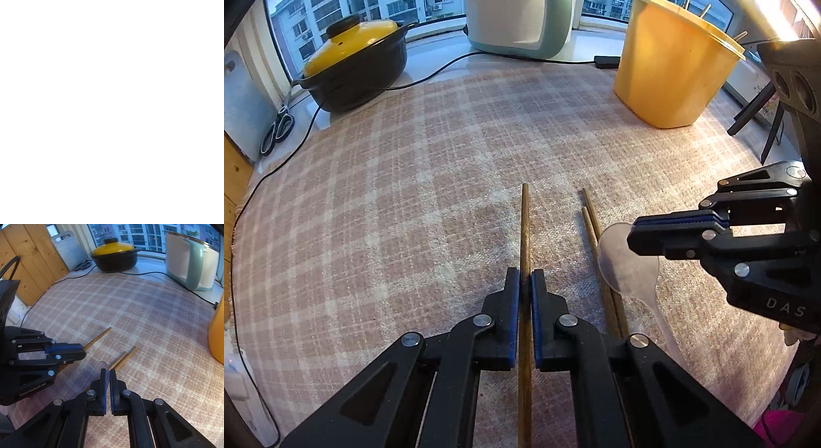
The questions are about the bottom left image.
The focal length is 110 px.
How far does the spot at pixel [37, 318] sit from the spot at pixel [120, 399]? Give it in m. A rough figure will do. Roughly 0.33m.
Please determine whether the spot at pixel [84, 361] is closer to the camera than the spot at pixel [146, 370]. No.
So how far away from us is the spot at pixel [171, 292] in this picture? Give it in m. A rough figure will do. Roughly 0.21m.
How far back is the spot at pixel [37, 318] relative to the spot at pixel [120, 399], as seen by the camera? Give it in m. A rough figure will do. Roughly 0.20m.
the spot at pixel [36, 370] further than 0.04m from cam Yes.
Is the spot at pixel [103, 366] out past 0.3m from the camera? No.
